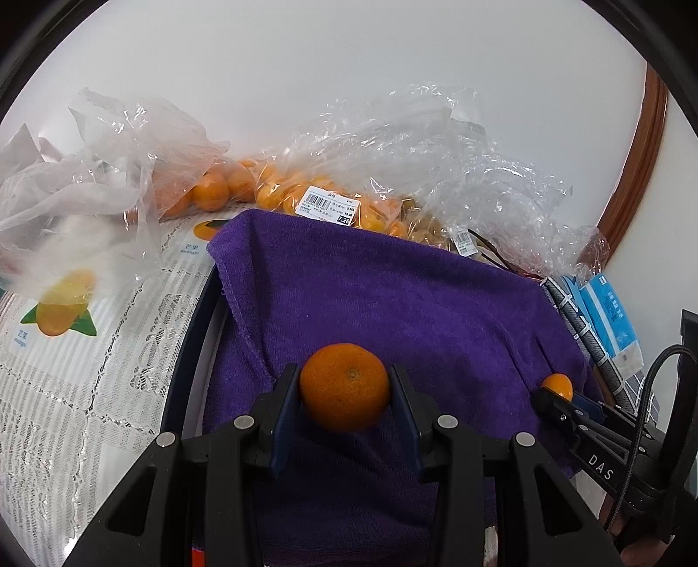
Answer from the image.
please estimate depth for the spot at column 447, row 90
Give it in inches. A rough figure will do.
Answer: 10 in
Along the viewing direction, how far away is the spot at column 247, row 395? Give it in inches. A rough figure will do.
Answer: 5 in
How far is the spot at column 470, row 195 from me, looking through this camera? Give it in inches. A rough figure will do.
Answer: 12 in
